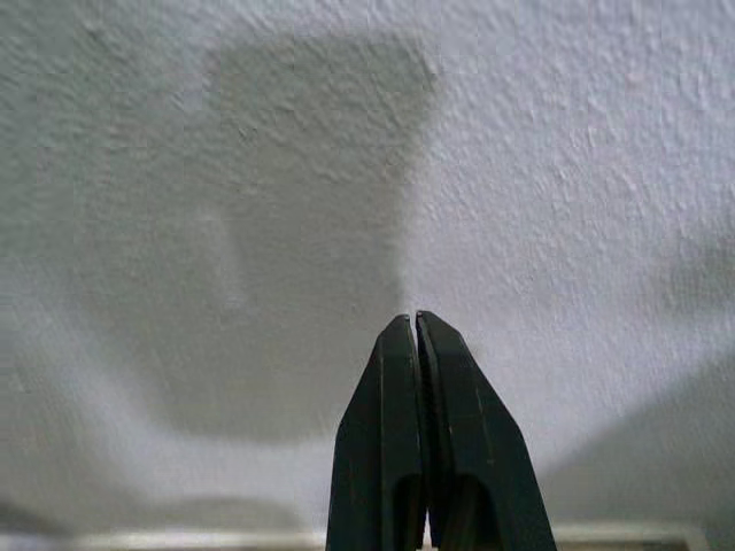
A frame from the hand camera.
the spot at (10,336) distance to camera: 16.5 cm
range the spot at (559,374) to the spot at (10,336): 20.7 cm
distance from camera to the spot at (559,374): 18.7 cm
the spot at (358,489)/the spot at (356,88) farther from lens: the spot at (356,88)
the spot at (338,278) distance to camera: 14.1 cm
